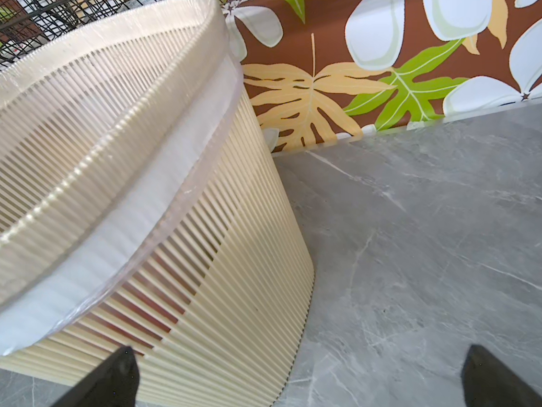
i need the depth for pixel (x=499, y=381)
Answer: The distance between the lens and pixel (x=499, y=381) is 7.3 centimeters.
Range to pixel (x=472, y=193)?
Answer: Pixel (x=472, y=193) is at a depth of 38.5 centimeters.
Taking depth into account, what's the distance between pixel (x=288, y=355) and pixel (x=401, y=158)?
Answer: Taking depth into account, pixel (x=288, y=355) and pixel (x=401, y=158) are 29.6 centimeters apart.
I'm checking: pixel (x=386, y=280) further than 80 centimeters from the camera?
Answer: no
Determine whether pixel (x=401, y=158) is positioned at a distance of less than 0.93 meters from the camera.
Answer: yes
